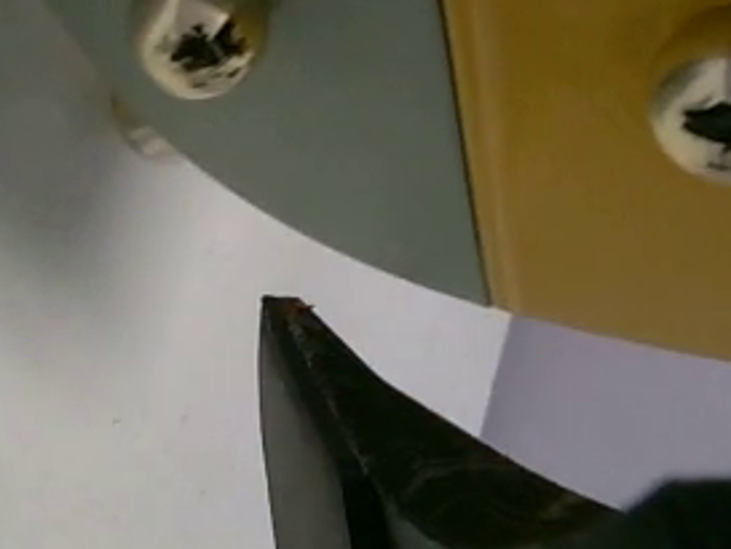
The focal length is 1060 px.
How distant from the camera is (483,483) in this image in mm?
85

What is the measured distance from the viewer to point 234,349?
367 millimetres

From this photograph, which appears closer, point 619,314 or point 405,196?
point 405,196

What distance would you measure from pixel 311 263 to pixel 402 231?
204 millimetres

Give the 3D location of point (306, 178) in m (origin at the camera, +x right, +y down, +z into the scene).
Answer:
(-0.012, -0.020, 0.216)

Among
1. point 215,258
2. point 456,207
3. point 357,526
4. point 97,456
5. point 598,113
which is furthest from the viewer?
point 215,258

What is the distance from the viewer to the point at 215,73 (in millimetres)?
167

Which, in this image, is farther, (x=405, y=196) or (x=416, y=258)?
(x=416, y=258)

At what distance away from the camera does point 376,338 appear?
21.41 inches

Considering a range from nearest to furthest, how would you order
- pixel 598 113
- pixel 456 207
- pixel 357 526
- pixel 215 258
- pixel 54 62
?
pixel 357 526 → pixel 598 113 → pixel 456 207 → pixel 54 62 → pixel 215 258

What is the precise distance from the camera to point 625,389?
0.98 meters

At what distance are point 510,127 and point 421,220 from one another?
1.75 inches

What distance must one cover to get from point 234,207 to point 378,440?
0.26 metres

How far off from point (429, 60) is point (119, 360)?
0.505 feet

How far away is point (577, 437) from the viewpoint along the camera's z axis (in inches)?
37.98

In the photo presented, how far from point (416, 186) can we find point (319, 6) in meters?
0.05

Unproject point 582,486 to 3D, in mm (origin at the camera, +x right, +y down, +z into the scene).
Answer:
(176, 175, 946)

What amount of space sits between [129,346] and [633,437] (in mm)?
735

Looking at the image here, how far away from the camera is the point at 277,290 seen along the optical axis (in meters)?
0.40

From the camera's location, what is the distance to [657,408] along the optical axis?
970mm

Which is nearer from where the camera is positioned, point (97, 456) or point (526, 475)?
point (526, 475)

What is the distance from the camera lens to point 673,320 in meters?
0.23

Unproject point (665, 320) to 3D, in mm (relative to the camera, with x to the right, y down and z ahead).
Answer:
(59, 9, 229)
